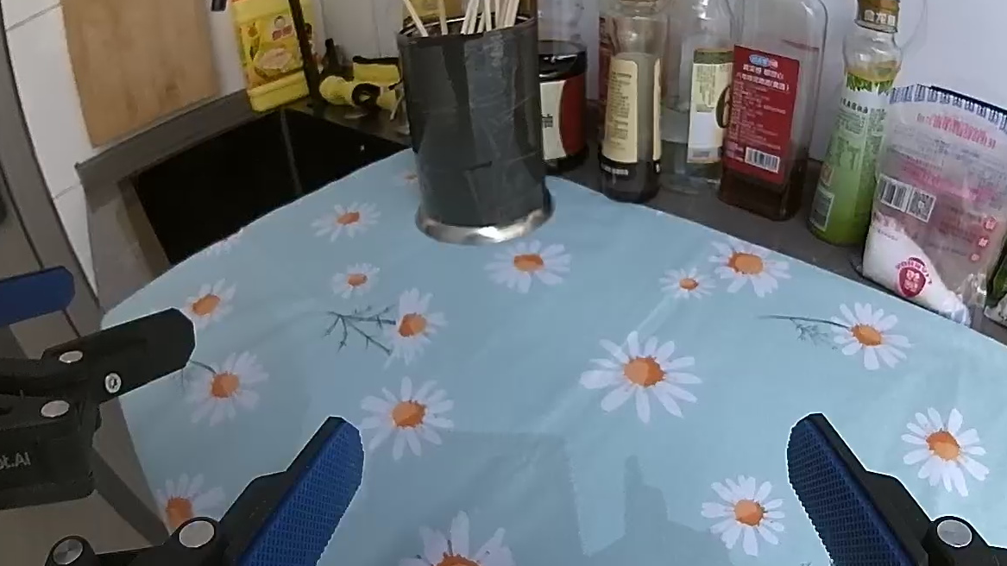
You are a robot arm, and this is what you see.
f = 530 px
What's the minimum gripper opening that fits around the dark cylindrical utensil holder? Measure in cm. 9.8
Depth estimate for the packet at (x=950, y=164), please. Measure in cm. 29.2
